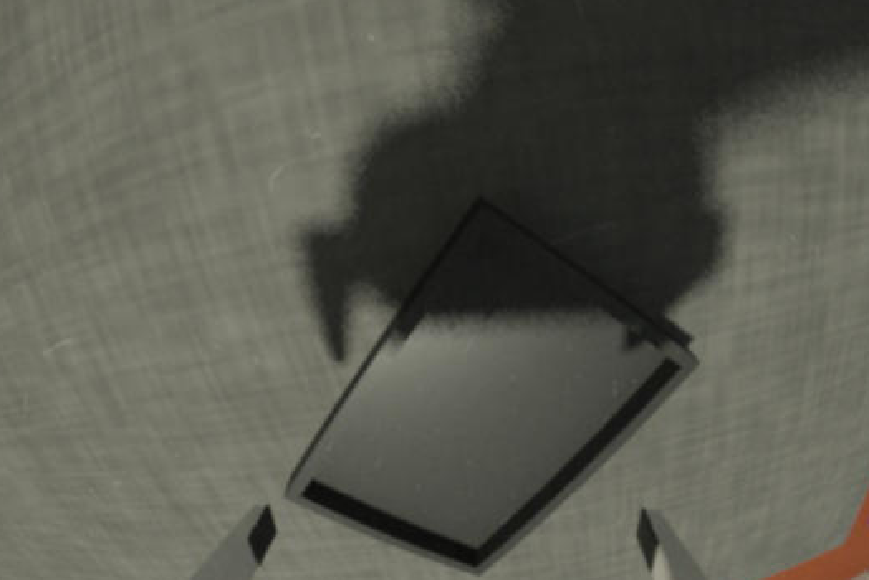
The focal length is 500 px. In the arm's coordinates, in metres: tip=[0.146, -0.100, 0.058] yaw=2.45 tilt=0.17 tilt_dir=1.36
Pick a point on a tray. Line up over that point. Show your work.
Tray: pixel (487, 398)
Going straight down, the gripper lands at: (446, 380)
Gap right in the image ≈ 0.015 m
Gap up in the image ≈ -0.008 m
Image right, in the arm's axes = (cos(yaw), sin(yaw)) = (cos(2.45), sin(2.45)) = (-0.770, 0.638)
Image up, in the arm's axes = (-sin(yaw), cos(yaw)) = (-0.638, -0.770)
Move = gap right * image right + gap up * image up = 0.015 * (-0.770, 0.638) + (-0.008) * (-0.638, -0.770) = (-0.006, 0.016) m
Target = tip + move = (0.146, -0.100) + (-0.006, 0.016) = (0.140, -0.084) m
Length of the move = sqrt((-0.006)^2 + 0.016^2) = 0.017 m
Lined up already (within 0.02 m)? 0.017 < 0.02, so yes
